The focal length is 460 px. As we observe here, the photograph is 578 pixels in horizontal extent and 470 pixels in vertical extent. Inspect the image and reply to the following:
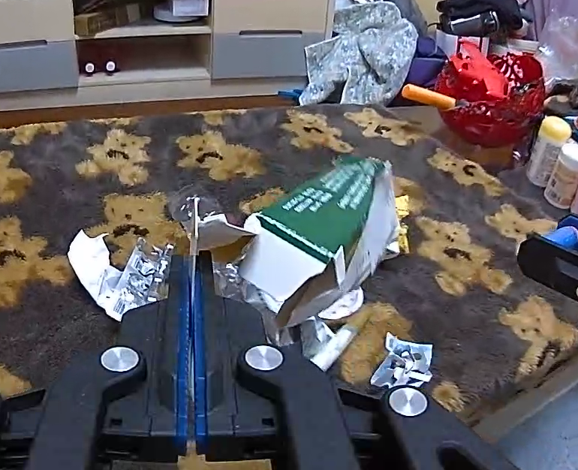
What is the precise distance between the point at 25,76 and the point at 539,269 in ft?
5.63

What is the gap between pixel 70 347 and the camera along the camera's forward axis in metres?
0.34

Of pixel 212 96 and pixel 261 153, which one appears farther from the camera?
pixel 212 96

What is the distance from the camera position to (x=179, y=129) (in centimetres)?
64.6

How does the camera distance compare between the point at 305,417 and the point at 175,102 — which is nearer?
the point at 305,417

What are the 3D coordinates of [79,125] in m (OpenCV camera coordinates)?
(-0.309, -0.159, 0.620)

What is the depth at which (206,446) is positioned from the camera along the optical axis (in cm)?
7.2

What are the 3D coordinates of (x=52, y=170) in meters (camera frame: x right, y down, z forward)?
(-0.295, -0.076, 0.523)

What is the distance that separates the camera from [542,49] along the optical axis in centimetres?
82.6

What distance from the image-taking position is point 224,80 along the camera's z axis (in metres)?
1.70

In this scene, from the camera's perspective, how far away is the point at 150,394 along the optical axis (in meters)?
0.08

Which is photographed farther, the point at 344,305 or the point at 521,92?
the point at 521,92

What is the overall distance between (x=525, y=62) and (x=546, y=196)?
0.870 feet

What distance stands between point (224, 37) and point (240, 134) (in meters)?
1.11

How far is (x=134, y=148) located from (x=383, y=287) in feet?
1.22

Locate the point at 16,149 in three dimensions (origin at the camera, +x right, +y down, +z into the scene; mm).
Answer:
(-373, -110, 548)

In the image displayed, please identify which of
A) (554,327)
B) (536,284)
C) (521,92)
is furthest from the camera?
(521,92)

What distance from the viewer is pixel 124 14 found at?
1.52m

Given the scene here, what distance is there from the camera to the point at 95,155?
56.0 centimetres

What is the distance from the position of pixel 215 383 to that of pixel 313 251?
2.29 inches

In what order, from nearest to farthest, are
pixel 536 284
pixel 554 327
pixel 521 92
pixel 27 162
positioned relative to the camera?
1. pixel 554 327
2. pixel 536 284
3. pixel 27 162
4. pixel 521 92

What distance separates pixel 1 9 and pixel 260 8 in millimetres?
958

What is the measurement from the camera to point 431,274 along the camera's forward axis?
467 mm
